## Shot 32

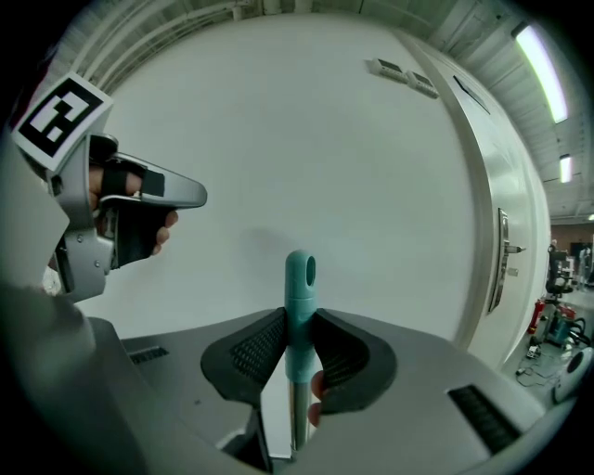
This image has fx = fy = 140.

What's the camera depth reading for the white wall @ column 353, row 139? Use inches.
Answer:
7.9 inches
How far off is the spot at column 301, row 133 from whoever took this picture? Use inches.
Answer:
7.9 inches
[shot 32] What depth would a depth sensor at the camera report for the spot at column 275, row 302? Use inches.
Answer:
7.7 inches
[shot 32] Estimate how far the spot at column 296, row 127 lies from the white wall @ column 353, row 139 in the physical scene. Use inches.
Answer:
3.8 inches
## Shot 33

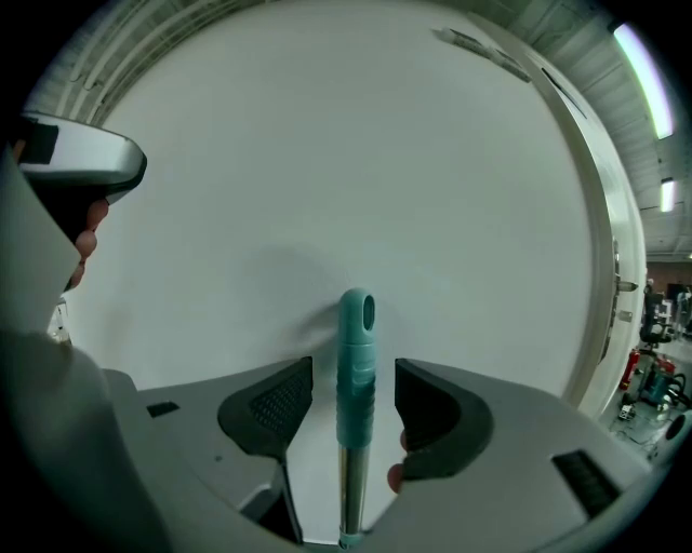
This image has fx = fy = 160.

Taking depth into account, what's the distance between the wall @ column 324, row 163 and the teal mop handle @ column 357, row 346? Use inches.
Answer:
5.2 inches
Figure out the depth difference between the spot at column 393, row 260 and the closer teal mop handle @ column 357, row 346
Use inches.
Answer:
0.8 inches
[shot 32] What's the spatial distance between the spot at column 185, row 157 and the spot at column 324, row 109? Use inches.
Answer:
10.8 inches
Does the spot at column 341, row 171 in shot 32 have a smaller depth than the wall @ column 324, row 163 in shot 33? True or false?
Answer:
false
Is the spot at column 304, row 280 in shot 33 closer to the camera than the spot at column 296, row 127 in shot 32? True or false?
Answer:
true
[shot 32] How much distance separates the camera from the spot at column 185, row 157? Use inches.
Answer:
7.9 inches
